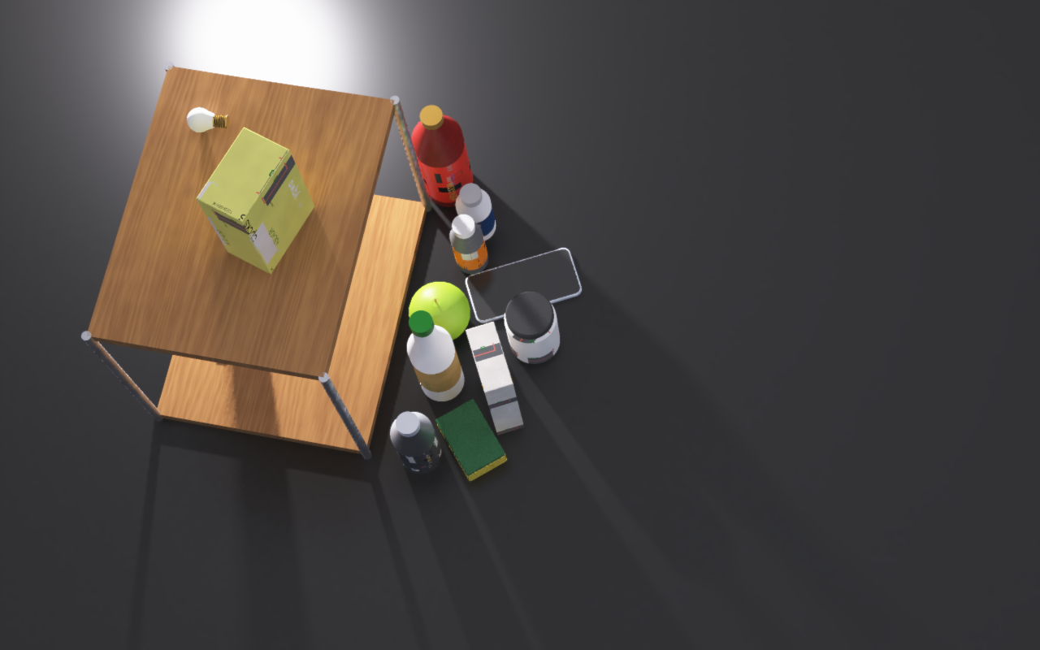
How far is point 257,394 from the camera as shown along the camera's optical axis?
8.012 feet

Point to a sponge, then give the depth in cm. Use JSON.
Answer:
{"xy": [471, 439], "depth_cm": 237.7}

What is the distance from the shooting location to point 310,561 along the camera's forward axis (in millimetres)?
2372

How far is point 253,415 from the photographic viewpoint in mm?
2432

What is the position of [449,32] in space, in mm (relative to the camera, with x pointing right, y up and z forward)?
(-103, 430, 2634)

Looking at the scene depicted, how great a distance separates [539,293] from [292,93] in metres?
0.42

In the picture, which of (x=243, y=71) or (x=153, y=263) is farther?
(x=243, y=71)

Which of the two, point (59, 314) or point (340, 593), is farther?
point (59, 314)

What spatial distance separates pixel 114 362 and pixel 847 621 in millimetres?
985

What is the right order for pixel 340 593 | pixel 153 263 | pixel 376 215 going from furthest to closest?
pixel 376 215 > pixel 340 593 > pixel 153 263

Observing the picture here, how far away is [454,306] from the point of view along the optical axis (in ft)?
7.89

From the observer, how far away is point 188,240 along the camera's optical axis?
7.171 feet

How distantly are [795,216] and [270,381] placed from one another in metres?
0.76

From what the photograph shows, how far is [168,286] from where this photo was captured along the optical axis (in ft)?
7.11

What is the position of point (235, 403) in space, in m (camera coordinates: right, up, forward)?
(-0.388, -0.107, 2.440)

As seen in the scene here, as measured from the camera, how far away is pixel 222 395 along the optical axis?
244.6 centimetres

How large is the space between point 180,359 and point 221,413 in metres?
0.10

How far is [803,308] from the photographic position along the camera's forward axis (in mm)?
2441
